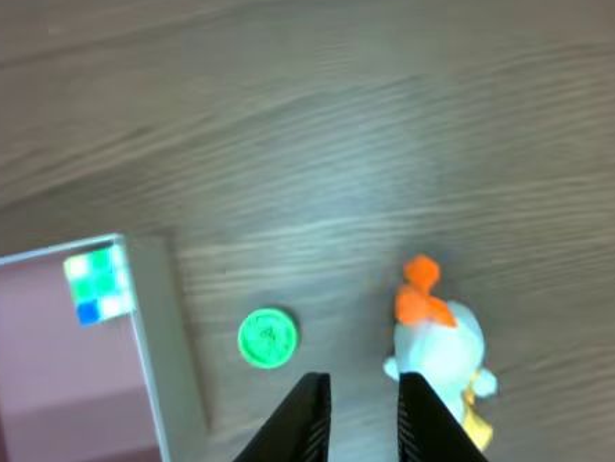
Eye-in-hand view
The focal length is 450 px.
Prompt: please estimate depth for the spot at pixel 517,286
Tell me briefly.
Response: Approximately 0.405 m.

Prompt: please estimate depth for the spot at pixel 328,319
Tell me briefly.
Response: 0.423 m.

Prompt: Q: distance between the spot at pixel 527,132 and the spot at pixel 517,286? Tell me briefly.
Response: The distance is about 0.147 m.

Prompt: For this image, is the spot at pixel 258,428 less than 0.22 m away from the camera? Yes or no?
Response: no

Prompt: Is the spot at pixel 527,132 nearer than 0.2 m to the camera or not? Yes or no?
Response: no

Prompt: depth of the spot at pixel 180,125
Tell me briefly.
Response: Its depth is about 0.446 m.

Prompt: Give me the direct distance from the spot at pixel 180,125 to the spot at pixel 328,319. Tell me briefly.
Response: I get 0.233 m.

